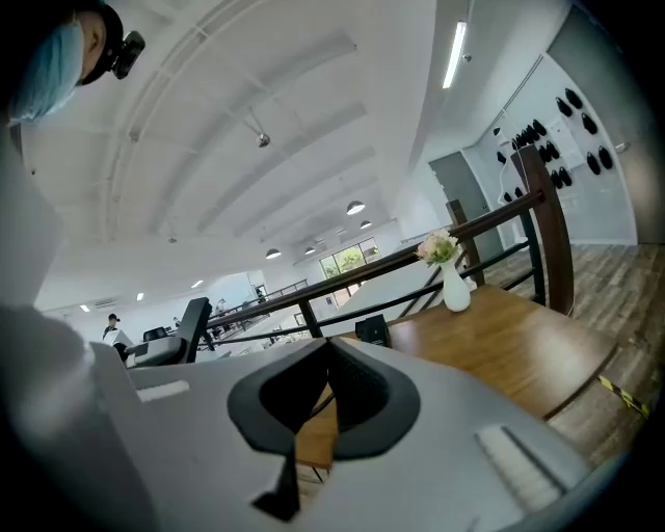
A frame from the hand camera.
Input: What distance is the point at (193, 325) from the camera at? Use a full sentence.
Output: The z-distance from the camera to the point at (193, 325) is 0.18 m.
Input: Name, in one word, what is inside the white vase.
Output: Flowers
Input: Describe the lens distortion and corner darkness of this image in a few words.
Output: Wide fisheye distortion with black corners.
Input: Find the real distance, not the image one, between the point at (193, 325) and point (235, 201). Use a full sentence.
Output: The Euclidean distance from the point at (193, 325) to point (235, 201) measures 4.86 m.
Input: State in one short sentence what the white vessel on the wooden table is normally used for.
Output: It is normally used for holding flowers.
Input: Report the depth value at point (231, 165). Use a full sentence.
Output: The estimated depth of point (231, 165) from the camera is 2.77 m.
